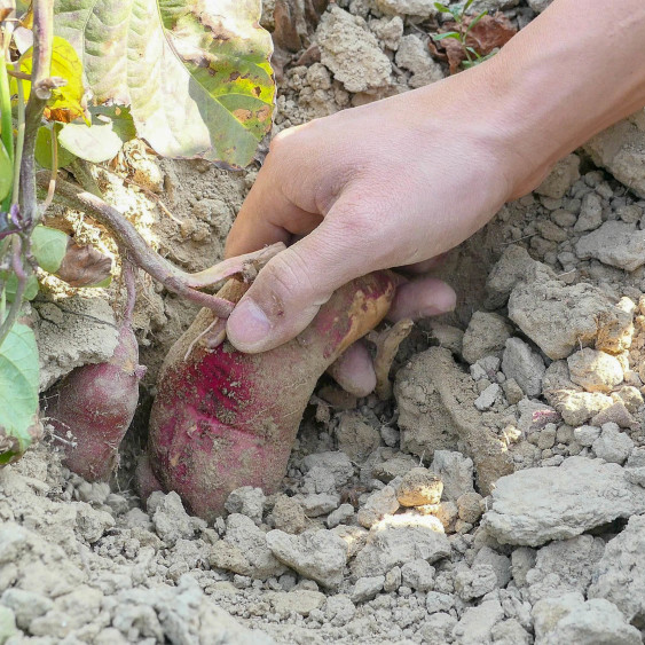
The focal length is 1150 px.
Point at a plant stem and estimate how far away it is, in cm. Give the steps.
Pixel: (157, 260)
Endpoints: (40, 180), (233, 304)
Size in the image = sqrt((233 - 40)**2 + (304 - 180)**2) = 229 px
Actual size ~ 10.2 cm
Depth = focal length * actual size / size in the image = 1150 * 10.2 / 229 = 51.2 cm
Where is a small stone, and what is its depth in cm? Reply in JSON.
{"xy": [564, 501], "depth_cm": 46.2}
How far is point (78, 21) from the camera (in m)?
0.51
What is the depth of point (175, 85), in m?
0.53
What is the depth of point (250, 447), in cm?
55.1
